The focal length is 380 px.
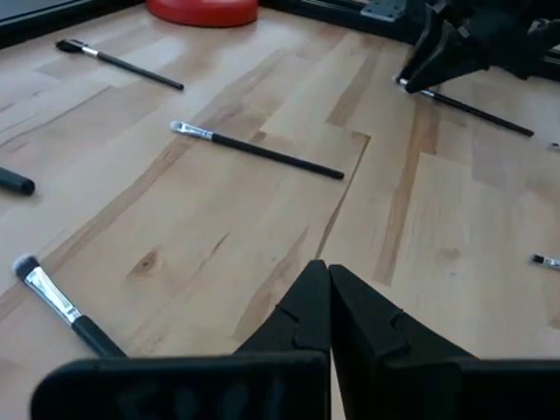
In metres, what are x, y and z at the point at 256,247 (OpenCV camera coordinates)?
(-0.014, 0.022, 0.222)

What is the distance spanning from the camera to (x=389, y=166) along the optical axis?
296 mm

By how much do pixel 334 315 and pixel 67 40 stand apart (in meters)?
0.429

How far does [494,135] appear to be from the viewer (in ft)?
1.154

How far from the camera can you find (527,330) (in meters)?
0.196

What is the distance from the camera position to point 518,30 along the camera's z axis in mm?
294

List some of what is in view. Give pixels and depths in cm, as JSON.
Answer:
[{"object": "brush", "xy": [60, 306], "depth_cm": 17.8}]

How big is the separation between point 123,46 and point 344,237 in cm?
33.3

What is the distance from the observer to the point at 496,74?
472 millimetres

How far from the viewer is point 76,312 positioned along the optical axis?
6.94 inches

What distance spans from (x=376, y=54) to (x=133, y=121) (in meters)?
0.318

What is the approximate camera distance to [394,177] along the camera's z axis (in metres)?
0.287

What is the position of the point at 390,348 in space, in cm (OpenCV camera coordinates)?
(1.8, 2.2, 6.0)

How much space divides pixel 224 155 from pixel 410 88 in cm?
22.2

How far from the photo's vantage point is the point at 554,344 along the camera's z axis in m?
0.191

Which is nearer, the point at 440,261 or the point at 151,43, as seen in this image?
the point at 440,261

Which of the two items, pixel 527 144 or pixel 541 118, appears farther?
pixel 541 118

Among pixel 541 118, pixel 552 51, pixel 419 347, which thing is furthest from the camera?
pixel 552 51
